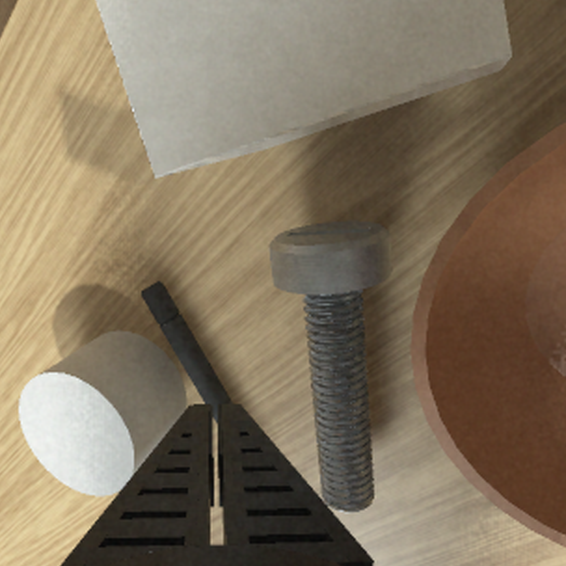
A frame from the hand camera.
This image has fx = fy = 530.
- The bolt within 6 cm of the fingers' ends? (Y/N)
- Y
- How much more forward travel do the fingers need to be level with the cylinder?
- 3.4 cm
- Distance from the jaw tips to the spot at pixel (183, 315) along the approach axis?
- 6.3 cm
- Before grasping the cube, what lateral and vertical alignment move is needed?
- right by 1.2 cm, up by 8.2 cm
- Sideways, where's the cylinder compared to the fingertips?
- left by 3.5 cm
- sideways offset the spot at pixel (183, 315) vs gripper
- left by 1.0 cm
